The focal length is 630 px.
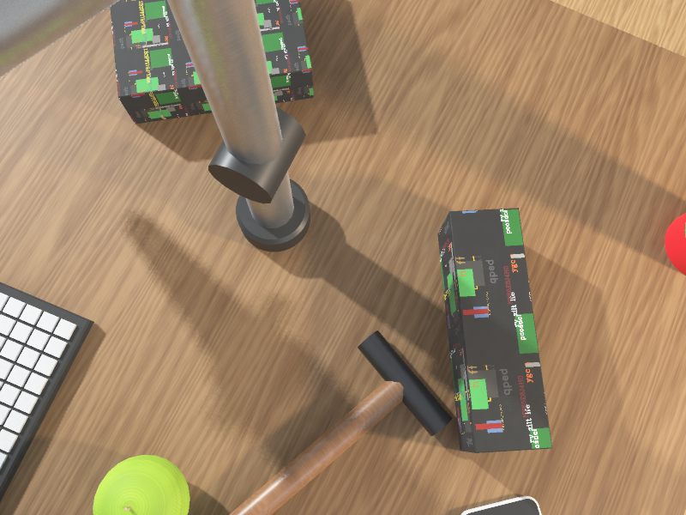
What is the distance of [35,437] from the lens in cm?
60.8

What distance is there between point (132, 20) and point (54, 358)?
14.10 inches

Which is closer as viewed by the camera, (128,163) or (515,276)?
(515,276)

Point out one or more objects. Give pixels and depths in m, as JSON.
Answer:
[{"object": "hammer", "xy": [353, 426], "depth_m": 0.591}, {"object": "box", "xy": [492, 333], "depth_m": 0.571}]

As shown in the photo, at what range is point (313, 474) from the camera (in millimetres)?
583

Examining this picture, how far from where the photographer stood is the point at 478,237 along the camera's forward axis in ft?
1.951

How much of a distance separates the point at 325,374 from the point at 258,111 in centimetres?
30.5

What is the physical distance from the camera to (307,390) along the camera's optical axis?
624mm

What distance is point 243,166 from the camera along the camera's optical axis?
47.8 cm

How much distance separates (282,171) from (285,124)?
0.119 ft

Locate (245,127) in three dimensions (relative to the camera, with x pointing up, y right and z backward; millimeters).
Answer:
(88, -66, -425)

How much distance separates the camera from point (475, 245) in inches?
23.32

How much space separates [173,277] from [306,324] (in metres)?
0.147

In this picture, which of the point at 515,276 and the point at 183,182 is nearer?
the point at 515,276

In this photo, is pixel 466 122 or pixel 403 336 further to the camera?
pixel 466 122

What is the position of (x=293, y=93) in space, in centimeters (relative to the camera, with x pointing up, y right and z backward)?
(18.0, -5.4, -69.5)

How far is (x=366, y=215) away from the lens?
0.674 m

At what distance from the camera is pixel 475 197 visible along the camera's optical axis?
2.238 feet
